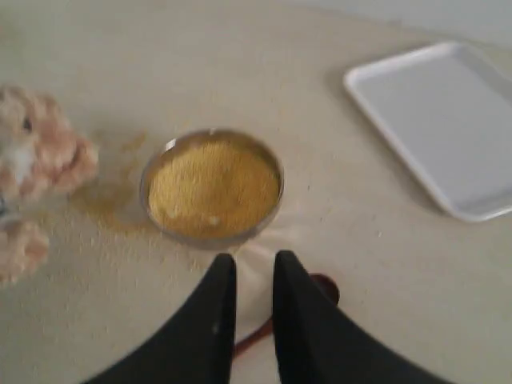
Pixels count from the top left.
The side of the gripper that the teddy bear located at <46, 159> is on is the left.
Depth-wise, along the approach, the steel bowl located at <198, 138> lies in front of the fingers by 0.319 m.
Aligning the TCP with the steel bowl located at <198, 138> requires a shift to the left.
Depth-wise, along the approach, the teddy bear located at <46, 159> lies in front of the fingers by 0.238 m.
